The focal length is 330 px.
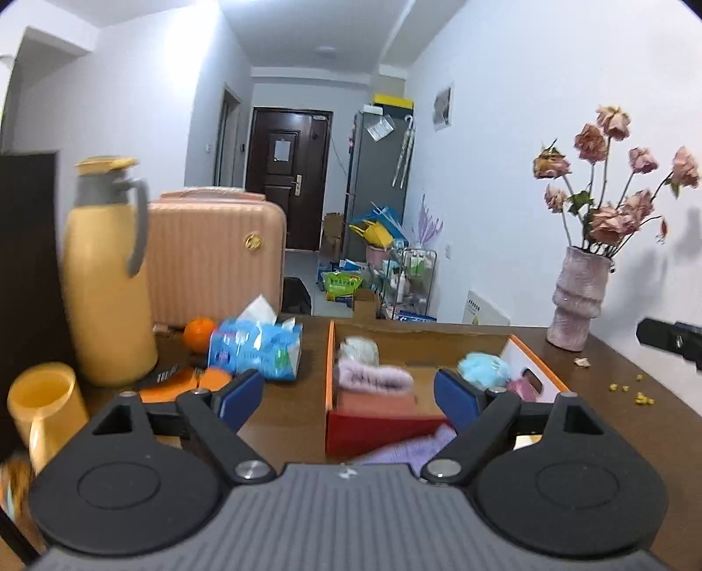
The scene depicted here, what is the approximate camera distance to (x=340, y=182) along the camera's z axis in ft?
15.035

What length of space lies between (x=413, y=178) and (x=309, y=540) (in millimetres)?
3066

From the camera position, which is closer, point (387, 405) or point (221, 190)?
point (387, 405)

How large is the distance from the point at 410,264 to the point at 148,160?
7.513 feet

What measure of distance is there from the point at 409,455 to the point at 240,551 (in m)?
0.281

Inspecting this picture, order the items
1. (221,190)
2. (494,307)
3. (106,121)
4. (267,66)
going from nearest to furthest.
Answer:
(221,190) → (494,307) → (106,121) → (267,66)

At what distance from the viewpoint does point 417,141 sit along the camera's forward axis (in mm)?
2703

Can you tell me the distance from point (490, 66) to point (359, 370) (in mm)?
1819

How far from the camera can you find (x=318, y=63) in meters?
3.565

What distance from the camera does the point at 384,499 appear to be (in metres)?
0.050

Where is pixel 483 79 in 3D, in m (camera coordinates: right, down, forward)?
(0.760, -1.216, 1.459)

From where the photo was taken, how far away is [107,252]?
329 millimetres

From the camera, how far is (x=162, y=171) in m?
2.283

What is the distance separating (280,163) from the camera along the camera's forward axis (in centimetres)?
443.3

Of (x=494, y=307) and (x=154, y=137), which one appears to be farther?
(x=154, y=137)

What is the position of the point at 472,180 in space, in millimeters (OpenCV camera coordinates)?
(692, -637, 1688)

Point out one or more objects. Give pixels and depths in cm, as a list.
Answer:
- yellow thermos jug [105, 281]: 33.5 cm
- orange-edged cardboard box [329, 374]: 37.5 cm
- blue tissue pack [257, 348]: 44.8 cm
- folded pink towel [373, 377]: 40.8 cm
- peach suitcase [215, 259]: 51.6 cm
- brown wooden table [306, 421]: 38.6 cm

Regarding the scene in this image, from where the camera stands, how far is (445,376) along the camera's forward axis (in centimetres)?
13.9
